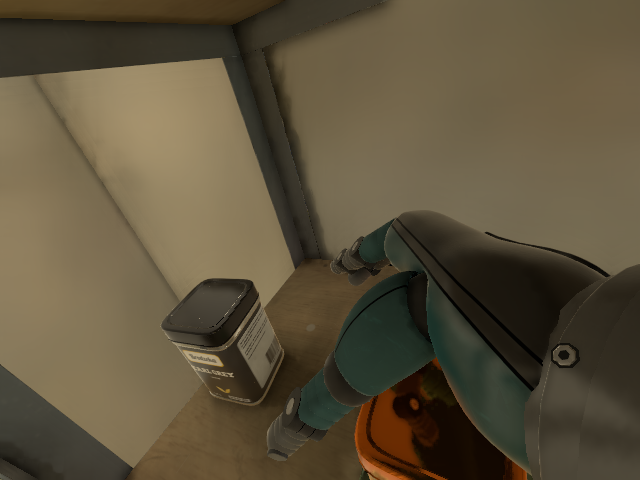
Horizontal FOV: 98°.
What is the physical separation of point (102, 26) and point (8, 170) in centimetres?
61.2

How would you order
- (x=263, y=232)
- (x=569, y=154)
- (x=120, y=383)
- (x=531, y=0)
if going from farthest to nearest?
(x=120, y=383)
(x=263, y=232)
(x=569, y=154)
(x=531, y=0)

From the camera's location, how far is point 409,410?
0.493 ft

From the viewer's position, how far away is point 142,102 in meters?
0.518

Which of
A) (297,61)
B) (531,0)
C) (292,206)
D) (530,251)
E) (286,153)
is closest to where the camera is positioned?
(530,251)

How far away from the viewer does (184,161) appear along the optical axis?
0.556 metres

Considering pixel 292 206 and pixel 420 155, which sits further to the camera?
pixel 292 206

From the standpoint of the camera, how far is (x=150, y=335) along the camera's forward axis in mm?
882

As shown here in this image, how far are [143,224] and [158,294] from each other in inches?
9.97

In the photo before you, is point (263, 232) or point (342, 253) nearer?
point (342, 253)

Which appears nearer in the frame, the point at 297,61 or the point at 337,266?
the point at 337,266

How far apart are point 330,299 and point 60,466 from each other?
1.021 feet

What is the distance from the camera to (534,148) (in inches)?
11.66

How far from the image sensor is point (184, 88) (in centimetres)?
45.8

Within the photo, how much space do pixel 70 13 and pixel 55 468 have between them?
1.162 feet

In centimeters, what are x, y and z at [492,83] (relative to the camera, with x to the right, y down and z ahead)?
(17.6, -16.0, 28.3)

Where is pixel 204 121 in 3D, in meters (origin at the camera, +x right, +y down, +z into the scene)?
(-0.199, -0.205, 0.477)

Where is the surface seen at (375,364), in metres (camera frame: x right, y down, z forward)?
(0.018, 0.041, 0.090)

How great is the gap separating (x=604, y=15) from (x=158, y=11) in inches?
14.90

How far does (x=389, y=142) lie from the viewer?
359 millimetres

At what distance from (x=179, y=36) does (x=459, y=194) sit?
37.0 centimetres

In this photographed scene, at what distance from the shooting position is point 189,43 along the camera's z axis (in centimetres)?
30.4

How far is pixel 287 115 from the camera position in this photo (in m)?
0.402
